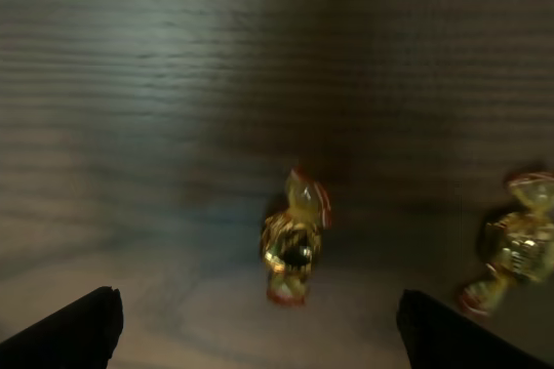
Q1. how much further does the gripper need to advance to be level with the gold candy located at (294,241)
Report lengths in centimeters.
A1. 1.7 cm.

